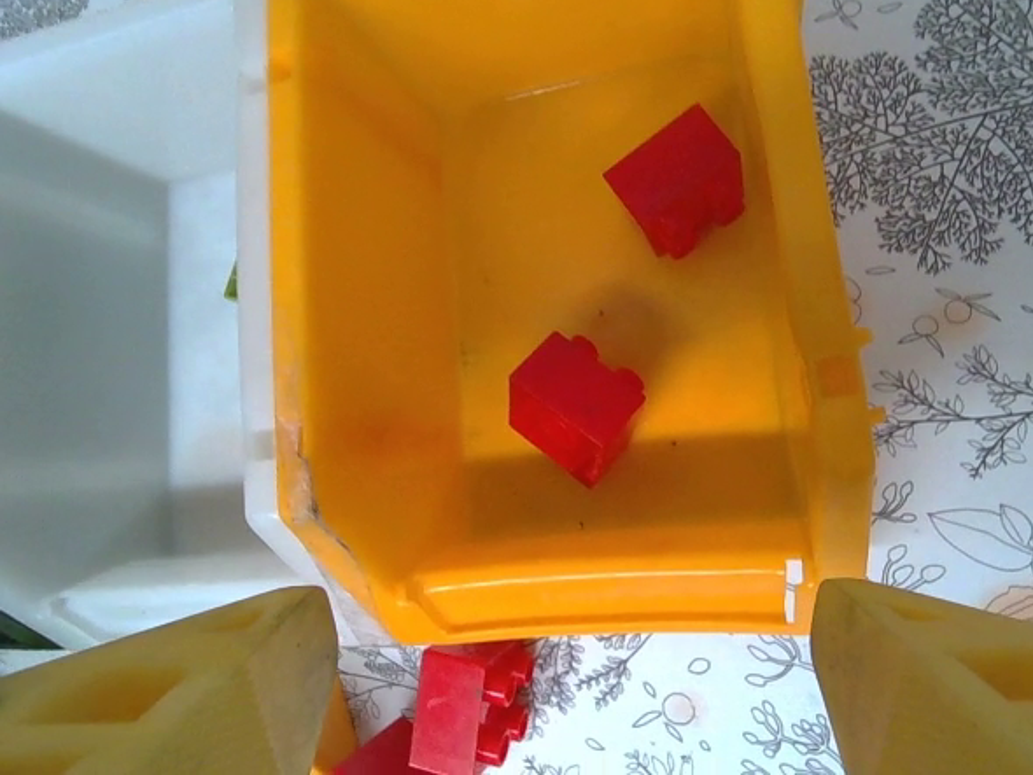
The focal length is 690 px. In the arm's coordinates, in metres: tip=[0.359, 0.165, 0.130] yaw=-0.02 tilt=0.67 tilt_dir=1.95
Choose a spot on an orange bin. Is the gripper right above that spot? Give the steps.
Orange bin: pixel (351, 286)
Where the gripper would land: (660, 554)
Gap right in the picture ≈ -0.071 m
Gap up in the picture ≈ 0.066 m
Picture right, in the arm's axes = (cos(yaw), sin(yaw)) = (cos(-0.02), sin(-0.02)) = (1.000, -0.020)
Picture up, in the arm's axes = (-sin(yaw), cos(yaw)) = (0.020, 1.000)
Move = gap right × picture right + gap up × picture up = -0.071 × (1.000, -0.020) + 0.066 × (0.020, 1.000) = (-0.070, 0.067) m
New position = tip + move = (0.359, 0.165) + (-0.070, 0.067) = (0.289, 0.232) m
Distance to move = √((-0.070)² + 0.067²) = 0.097 m
Lined up (within 0.02 m)? 0.097 ≥ 0.02, so no
